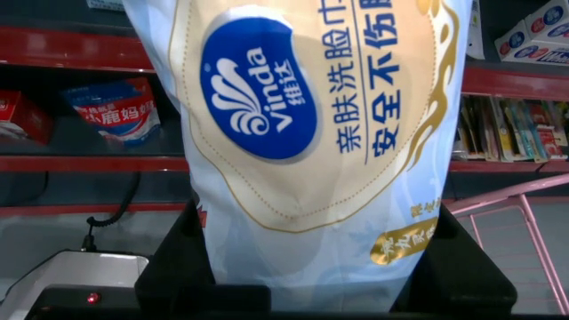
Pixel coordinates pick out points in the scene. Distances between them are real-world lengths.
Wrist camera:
What distance is there between pixel (121, 25) and pixel (97, 39)? -> ~2.9 cm
How far would I have to move to get from pixel (52, 59) to pixel (122, 90) in a straight line? -> ~25.5 cm
Distance of pixel (20, 198) from camera < 200 cm? -> Yes
